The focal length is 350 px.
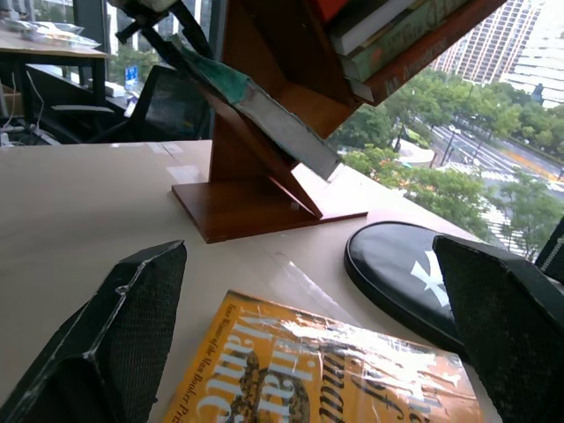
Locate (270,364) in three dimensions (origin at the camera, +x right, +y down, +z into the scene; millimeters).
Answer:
(-5, 114, 258)

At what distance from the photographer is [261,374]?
0.250 m

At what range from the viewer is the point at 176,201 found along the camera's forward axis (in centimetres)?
51.6

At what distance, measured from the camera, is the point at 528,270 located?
71mm

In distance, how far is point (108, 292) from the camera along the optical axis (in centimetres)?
6.9

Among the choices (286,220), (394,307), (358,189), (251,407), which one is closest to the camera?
(251,407)

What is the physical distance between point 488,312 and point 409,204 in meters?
0.639

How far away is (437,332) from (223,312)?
0.211 meters

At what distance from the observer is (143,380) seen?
7.2cm

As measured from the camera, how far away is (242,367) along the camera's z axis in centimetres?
25.3

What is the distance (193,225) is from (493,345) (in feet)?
1.392

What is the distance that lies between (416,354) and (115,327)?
274 millimetres

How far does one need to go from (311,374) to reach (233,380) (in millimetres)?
58

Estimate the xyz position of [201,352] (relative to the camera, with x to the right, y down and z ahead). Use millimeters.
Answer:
(-57, 106, 260)

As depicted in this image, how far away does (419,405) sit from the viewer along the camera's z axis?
238 millimetres

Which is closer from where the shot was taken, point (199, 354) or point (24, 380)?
point (24, 380)

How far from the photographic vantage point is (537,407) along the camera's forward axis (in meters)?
0.064

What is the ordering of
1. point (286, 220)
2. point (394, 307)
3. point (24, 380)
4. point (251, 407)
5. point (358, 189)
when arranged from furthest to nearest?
point (358, 189)
point (286, 220)
point (394, 307)
point (251, 407)
point (24, 380)

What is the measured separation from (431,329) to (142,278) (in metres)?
0.341

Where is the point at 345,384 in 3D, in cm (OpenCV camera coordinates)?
(5.0, 12.6, 25.1)

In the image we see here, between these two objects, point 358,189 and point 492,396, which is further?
point 358,189

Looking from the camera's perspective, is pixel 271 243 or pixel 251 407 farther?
pixel 271 243

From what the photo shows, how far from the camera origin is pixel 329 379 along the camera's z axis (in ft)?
0.833
